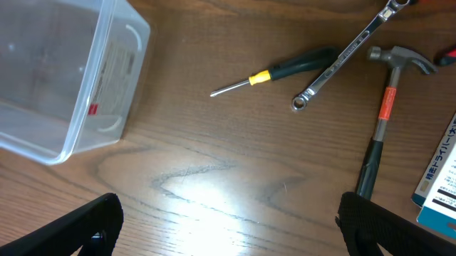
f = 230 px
Q: Sweeping left in the camera image, does the gripper travel away from or toward the hammer at (400, 56)?
A: away from
Q: To push the screwdriver at (317, 59) toward the gripper, which side of it should your hand go on, right or left, as seen from the camera?
A: right
Q: In the camera's view, which direction should the gripper travel to reach the screwdriver at (317, 59), right or left?
A: right
Q: On a centred gripper, which side is a bumper pad against the box at (437, 214) least needed, right or left?
A: left
